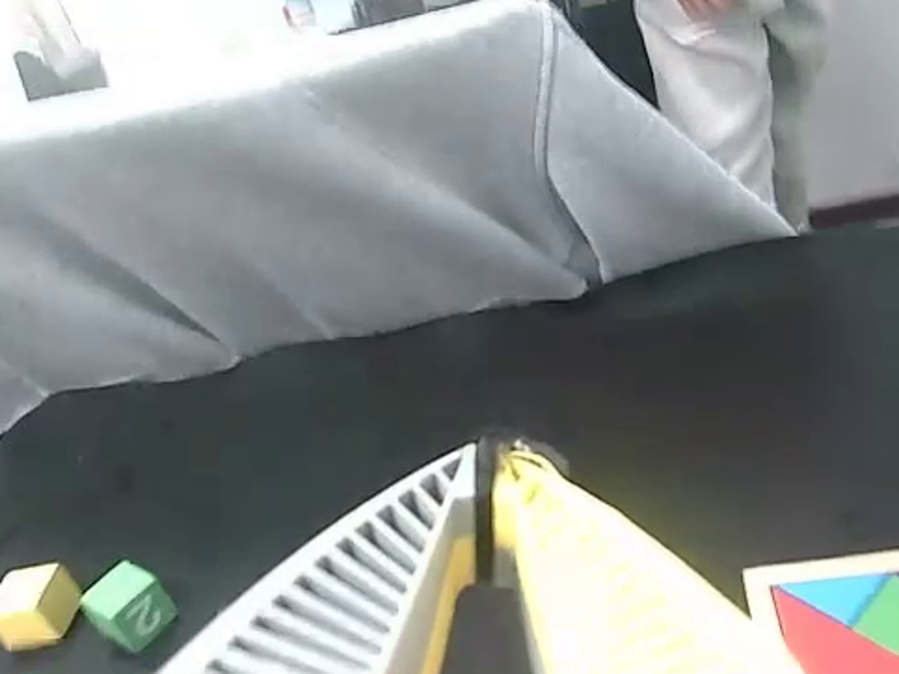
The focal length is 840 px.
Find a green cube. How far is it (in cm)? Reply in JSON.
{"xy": [127, 604], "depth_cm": 44.8}
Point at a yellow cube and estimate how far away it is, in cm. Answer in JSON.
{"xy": [32, 606], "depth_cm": 46.5}
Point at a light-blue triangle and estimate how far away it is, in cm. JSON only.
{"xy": [842, 596], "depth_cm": 38.3}
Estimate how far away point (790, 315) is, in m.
0.566
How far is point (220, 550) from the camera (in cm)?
51.0
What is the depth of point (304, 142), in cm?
53.8
